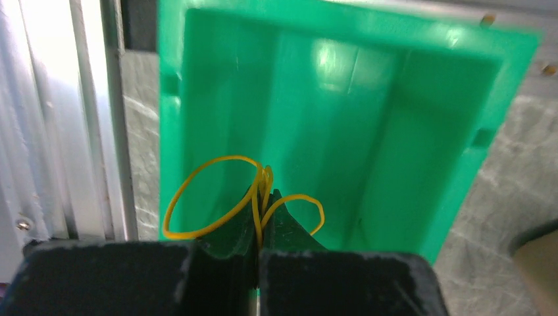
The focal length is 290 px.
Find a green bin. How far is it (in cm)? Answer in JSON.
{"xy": [357, 95], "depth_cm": 17.2}
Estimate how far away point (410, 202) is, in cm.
13.1
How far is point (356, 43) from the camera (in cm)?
16.1
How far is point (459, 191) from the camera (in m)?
0.108
